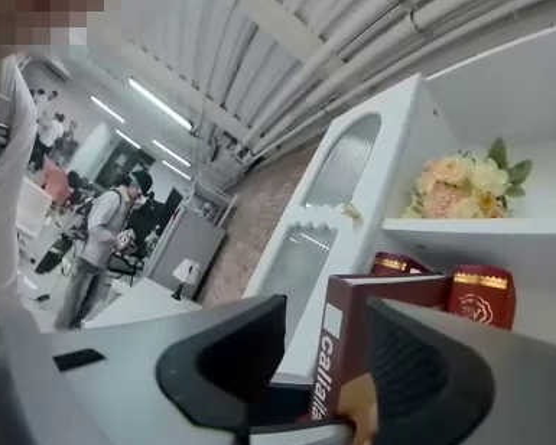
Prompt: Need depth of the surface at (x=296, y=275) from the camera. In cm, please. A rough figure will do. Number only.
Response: 37

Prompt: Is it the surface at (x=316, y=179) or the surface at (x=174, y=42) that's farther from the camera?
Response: surface at (x=174, y=42)

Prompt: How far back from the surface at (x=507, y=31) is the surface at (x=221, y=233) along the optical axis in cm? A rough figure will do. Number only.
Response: 227

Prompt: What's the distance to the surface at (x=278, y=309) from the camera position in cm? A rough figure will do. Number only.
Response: 10

